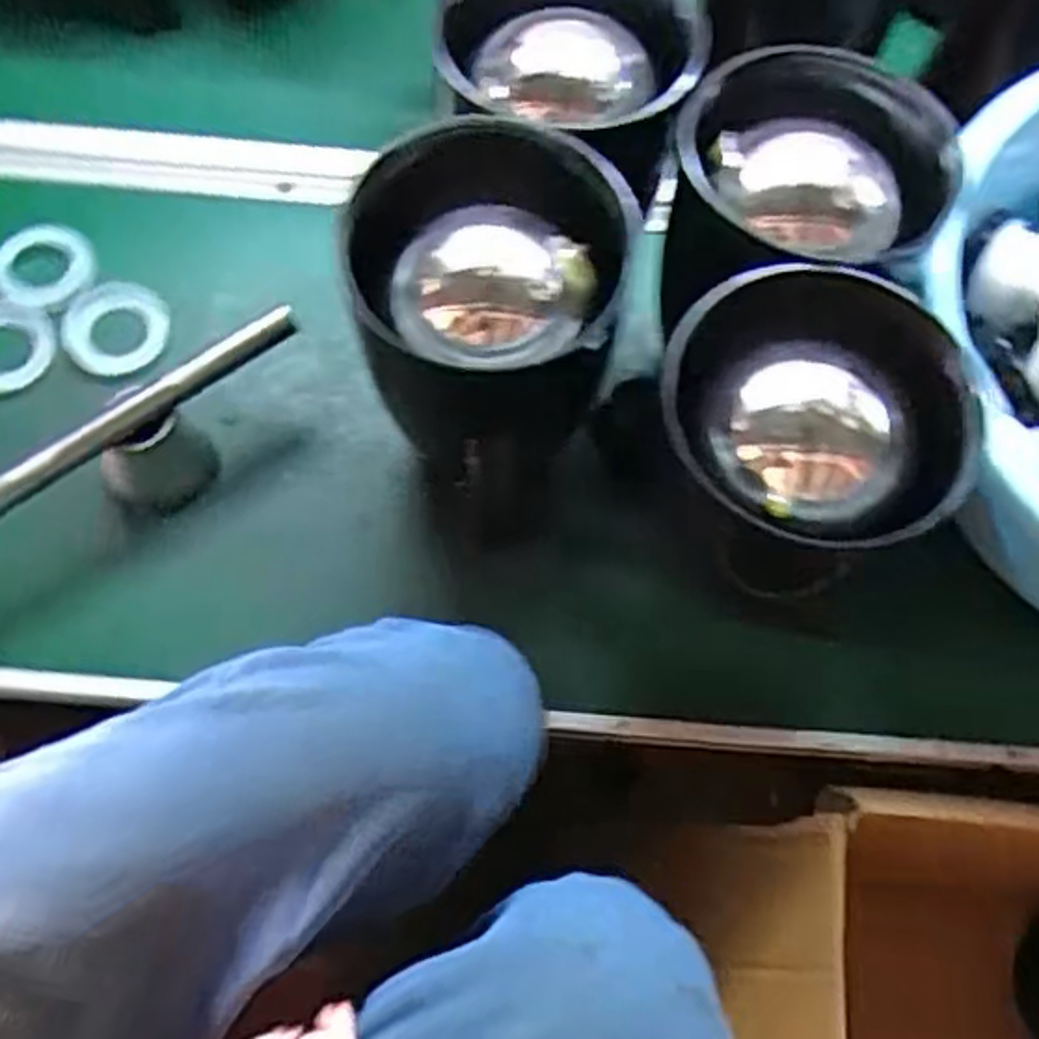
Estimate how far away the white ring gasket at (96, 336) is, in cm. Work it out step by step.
Endpoints: (59, 331), (170, 331)
True span: about 6.7 cm
Apparent span = 170 - 59 = 111 px
Focal length: about 1040 px
Depth = focal length * true span / apparent span = 1040 * 6.7 / 111 = 62.8 cm
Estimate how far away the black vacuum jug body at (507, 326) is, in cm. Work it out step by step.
Endpoints: (482, 117), (485, 541)
True span: about 21.4 cm
Apparent span = sqrt((485 - 482)^2 + (541 - 117)^2) = 424 px
Depth = focal length * true span / apparent span = 1040 * 21.4 / 424 = 52.5 cm
